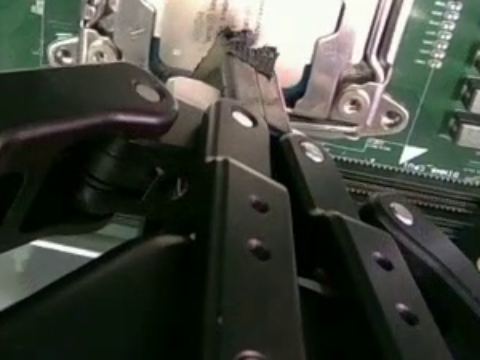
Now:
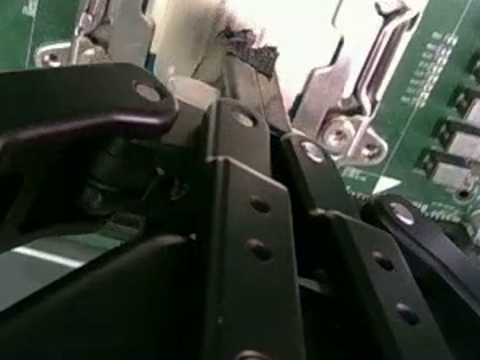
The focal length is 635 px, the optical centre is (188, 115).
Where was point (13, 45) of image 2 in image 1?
[26, 45]
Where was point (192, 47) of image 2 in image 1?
[194, 27]
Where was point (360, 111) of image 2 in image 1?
[373, 77]
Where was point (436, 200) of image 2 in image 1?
[467, 166]
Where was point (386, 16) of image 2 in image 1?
out of view
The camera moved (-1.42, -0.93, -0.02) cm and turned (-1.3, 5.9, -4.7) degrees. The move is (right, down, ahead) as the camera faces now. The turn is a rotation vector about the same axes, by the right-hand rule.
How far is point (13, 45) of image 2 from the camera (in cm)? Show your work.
Match in image 1: (26, 45)
Lens distortion: small
Without the rotation = (26, 45) rotated by (1.3, -5.9, 4.7) degrees = (-39, 12)
Disparity in x = -39 - 13 = -52 px
Pixels from centre = -39 - 188 = -227 px
Depth = (focal length · move right - pixels from centre · move ahead) / disparity = (635 · (-1.42) - (-227) · (-0.02)) / (-52) = (-901.7 - 4.54) / (-52) = -906.24 / (-52) = 17.4 cm
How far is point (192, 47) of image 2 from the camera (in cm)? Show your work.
Match in image 1: (194, 27)
Lens distortion: small
Without the rotation = (194, 27) rotated by (1.3, -5.9, 4.7) degrees = (136, 10)
Disparity in x = 136 - 192 = -56 px
Pixels from centre = 136 - 188 = -52 px
Depth = (focal length · move right - pixels from centre · move ahead) / disparity = (635 · (-1.42) - (-52) · (-0.02)) / (-56) = (-901.7 - 1.04) / (-56) = -902.74 / (-56) = 16.1 cm
